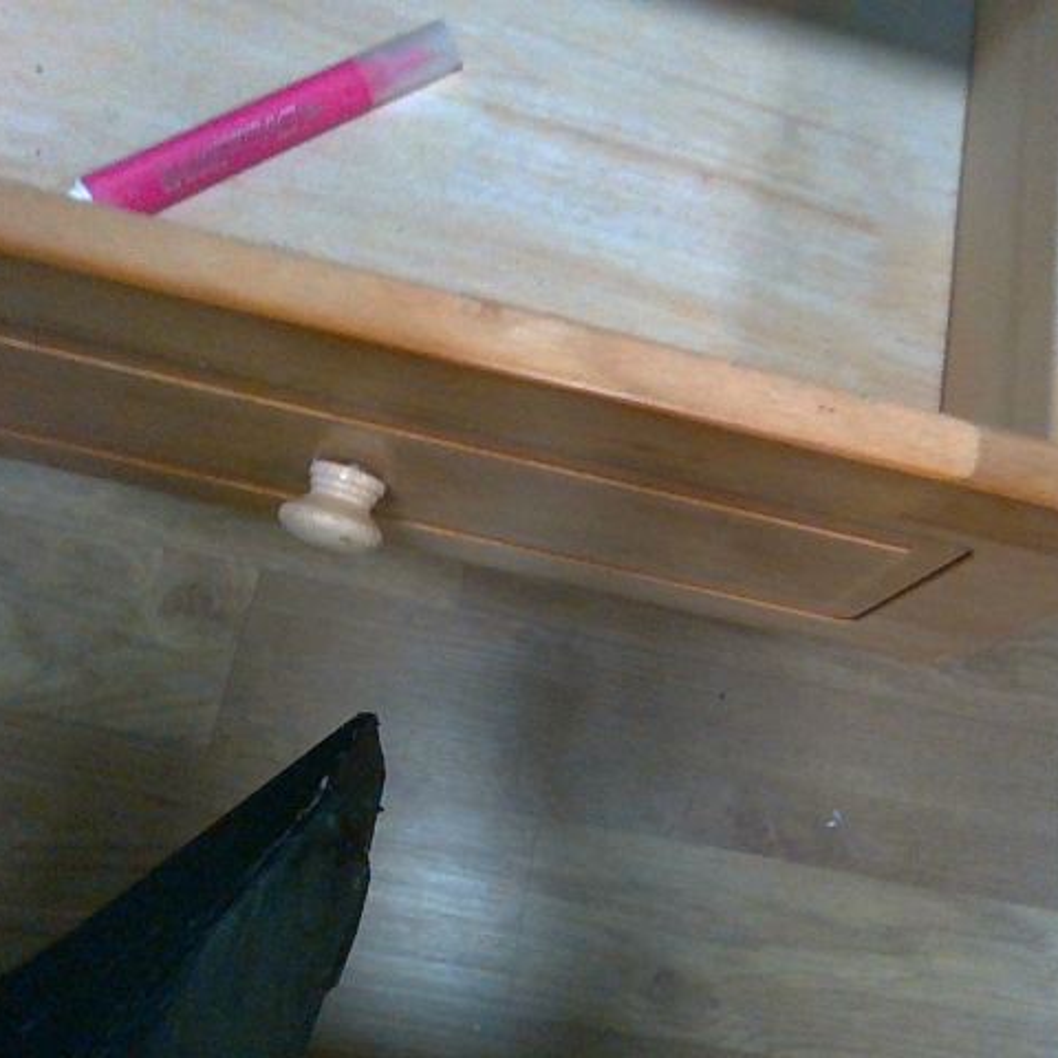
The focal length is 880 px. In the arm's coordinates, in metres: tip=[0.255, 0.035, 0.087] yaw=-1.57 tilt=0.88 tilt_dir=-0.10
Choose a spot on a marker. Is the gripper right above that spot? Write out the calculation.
Marker: pixel (179, 166)
Spot straight below the gripper: (569, 830)
Error right in the image ≈ -0.140 m
Error up in the image ≈ 0.180 m
Image right, in the arm's axes = (cos(yaw), sin(yaw)) = (cos(-1.57), sin(-1.57)) = (0.001, -1.000)
Image up, in the arm's axes = (-sin(yaw), cos(yaw)) = (1.000, 0.001)
Move = error right * image right + error up * image up = -0.140 * (0.001, -1.000) + 0.180 * (1.000, 0.001) = (0.180, 0.140) m
Target = tip + move = (0.255, 0.035) + (0.180, 0.140) = (0.435, 0.175) m
Length of the move = sqrt(0.180^2 + 0.140^2) = 0.228 m
Lined up (within 0.02 m)? 0.228 >= 0.02, so no
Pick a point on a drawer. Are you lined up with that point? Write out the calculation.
Drawer: pixel (693, 307)
Spot straight below the gripper: (569, 830)
Error right in the image ≈ 0.021 m
Error up in the image ≈ 0.157 m
Image right, in the arm's axes = (cos(yaw), sin(yaw)) = (cos(-1.57), sin(-1.57)) = (0.001, -1.000)
Image up, in the arm's axes = (-sin(yaw), cos(yaw)) = (1.000, 0.001)
Move = error right * image right + error up * image up = 0.021 * (0.001, -1.000) + 0.157 * (1.000, 0.001) = (0.157, -0.021) m
Target = tip + move = (0.255, 0.035) + (0.157, -0.021) = (0.412, 0.014) m
Length of the move = sqrt(0.157^2 + (-0.021)^2) = 0.158 m
Lined up (within 0.02 m)? 0.158 >= 0.02, so no
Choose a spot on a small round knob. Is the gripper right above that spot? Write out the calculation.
Small round knob: pixel (331, 519)
Spot straight below the gripper: (569, 830)
Error right in the image ≈ -0.073 m
Error up in the image ≈ 0.061 m
Image right, in the arm's axes = (cos(yaw), sin(yaw)) = (cos(-1.57), sin(-1.57)) = (0.001, -1.000)
Image up, in the arm's axes = (-sin(yaw), cos(yaw)) = (1.000, 0.001)
Move = error right * image right + error up * image up = -0.073 * (0.001, -1.000) + 0.061 * (1.000, 0.001) = (0.061, 0.073) m
Target = tip + move = (0.255, 0.035) + (0.061, 0.073) = (0.316, 0.108) m
Length of the move = sqrt(0.061^2 + 0.073^2) = 0.095 m
Lined up (within 0.02 m)? 0.095 >= 0.02, so no
